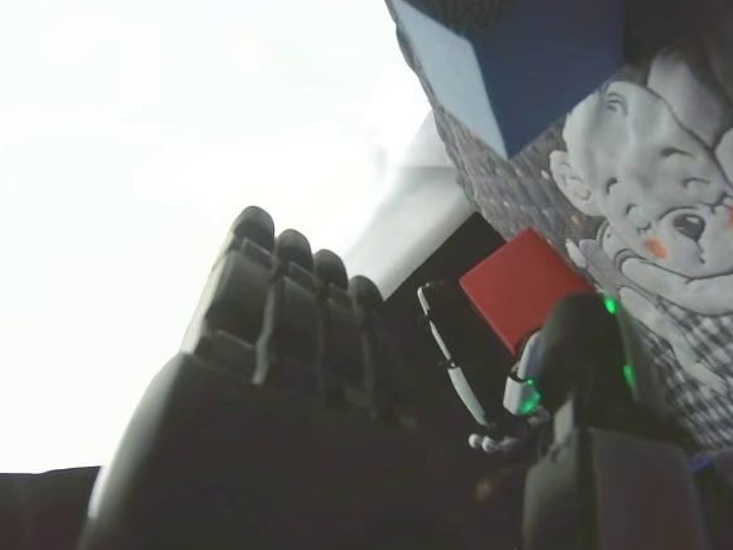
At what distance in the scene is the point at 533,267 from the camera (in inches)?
12.24

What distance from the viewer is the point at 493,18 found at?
0.383ft

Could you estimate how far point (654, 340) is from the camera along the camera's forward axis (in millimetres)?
270

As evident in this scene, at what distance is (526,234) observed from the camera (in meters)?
0.321
